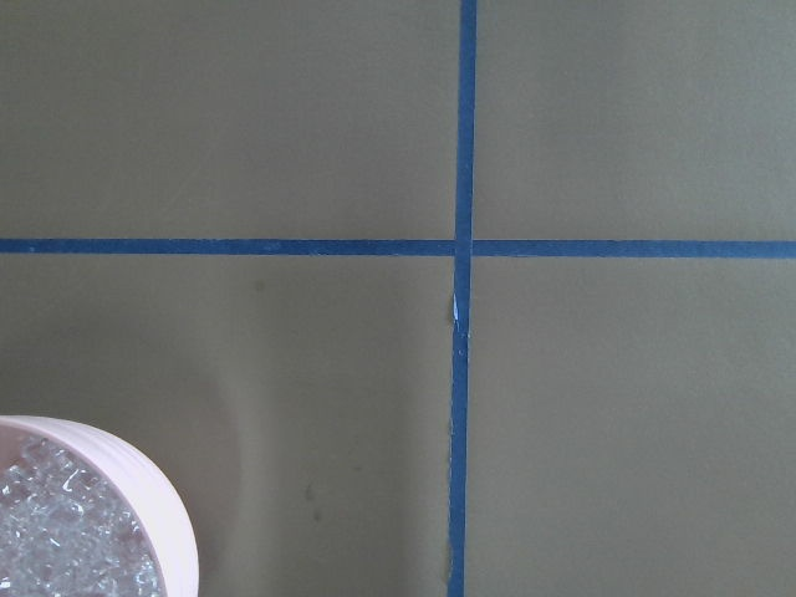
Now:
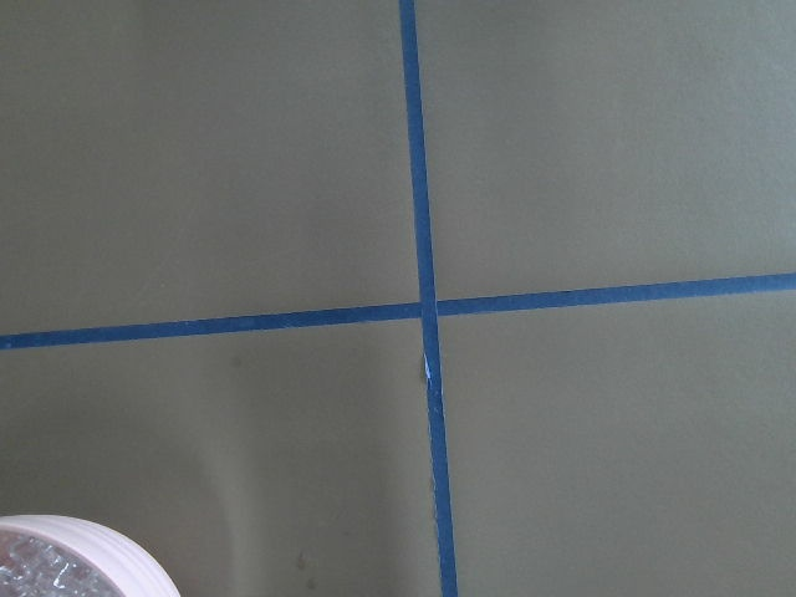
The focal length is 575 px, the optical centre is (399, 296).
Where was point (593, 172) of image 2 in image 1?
[656, 114]
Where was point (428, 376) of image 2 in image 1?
[456, 317]
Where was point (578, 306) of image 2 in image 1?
[624, 258]
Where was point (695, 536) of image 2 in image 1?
[720, 508]
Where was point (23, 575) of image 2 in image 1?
[33, 476]
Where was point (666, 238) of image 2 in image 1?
[728, 192]
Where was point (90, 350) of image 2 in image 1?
[112, 260]
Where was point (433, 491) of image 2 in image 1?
[450, 436]
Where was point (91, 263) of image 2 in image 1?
[118, 171]
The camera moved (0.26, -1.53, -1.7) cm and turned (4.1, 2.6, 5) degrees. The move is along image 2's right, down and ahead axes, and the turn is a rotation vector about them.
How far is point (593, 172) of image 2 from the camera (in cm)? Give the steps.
Match in image 1: (656, 114)
Lens distortion: small
With the camera's turn undone = (656, 114) rotated by (-4.1, -2.6, -5) degrees = (606, 142)
Parallax in y = 142 - 172 = -30 px
Pixels from centre = 142 - 296 = -154 px
Depth = (focal length · move down - pixels from centre · move ahead) / parallax = (575 · (-1.53) - (-154) · (-1.7)) / (-30) = (-879.75 - 261.8) / (-30) = -1141.55 / (-30) = 38.1 cm
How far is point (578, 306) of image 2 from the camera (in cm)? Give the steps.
Match in image 1: (624, 258)
Lens distortion: small
With the camera's turn undone = (624, 258) rotated by (-4.1, -2.6, -5) degrees = (591, 281)
Parallax in y = 281 - 306 = -25 px
Pixels from centre = 281 - 296 = -15 px
Depth = (focal length · move down - pixels from centre · move ahead) / parallax = (575 · (-1.53) - (-15) · (-1.7)) / (-25) = (-879.75 - 25.5) / (-25) = -905.25 / (-25) = 36.2 cm
